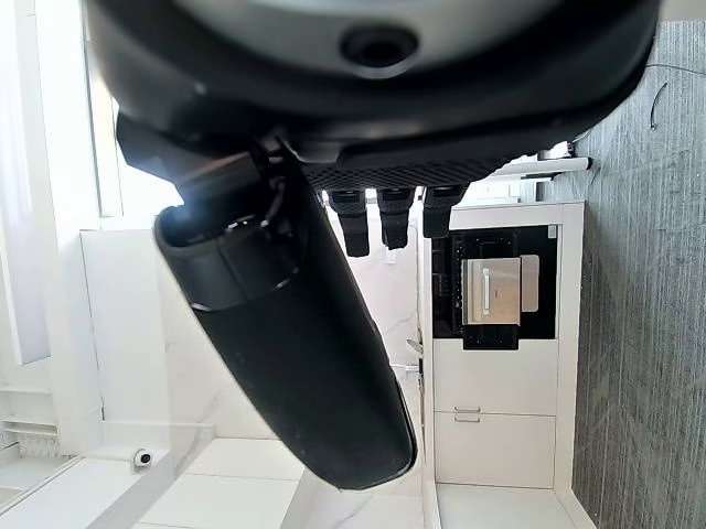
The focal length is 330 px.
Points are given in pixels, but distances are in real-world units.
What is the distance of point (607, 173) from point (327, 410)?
70.17 inches

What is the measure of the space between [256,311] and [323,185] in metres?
0.04

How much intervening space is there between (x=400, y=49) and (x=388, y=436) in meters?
0.08

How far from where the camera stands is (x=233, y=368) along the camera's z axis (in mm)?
71

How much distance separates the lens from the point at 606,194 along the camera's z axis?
1.43 m

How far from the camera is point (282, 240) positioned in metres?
0.06

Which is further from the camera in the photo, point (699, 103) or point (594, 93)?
point (699, 103)

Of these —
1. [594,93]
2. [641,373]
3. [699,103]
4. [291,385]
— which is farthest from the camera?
[641,373]

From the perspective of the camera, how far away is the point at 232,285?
62mm

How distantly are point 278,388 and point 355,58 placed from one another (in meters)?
0.06

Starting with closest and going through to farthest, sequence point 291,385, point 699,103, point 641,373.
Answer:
point 291,385, point 699,103, point 641,373

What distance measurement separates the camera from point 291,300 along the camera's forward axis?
65 mm

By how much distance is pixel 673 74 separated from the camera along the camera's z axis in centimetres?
103.4

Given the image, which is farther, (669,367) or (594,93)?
(669,367)

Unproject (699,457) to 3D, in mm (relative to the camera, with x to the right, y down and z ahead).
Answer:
(1073, 560, 1007)

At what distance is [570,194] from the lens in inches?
62.65

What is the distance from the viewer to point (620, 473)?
1.41 m

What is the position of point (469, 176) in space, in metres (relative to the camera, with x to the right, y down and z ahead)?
(0.027, -0.023, 0.077)

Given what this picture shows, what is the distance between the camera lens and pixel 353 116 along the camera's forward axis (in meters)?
0.05

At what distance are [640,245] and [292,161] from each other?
5.264 feet

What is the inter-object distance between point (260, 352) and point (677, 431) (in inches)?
62.32

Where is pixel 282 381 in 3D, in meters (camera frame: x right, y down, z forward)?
(-0.015, 0.022, 0.071)

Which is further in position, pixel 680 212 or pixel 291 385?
pixel 680 212
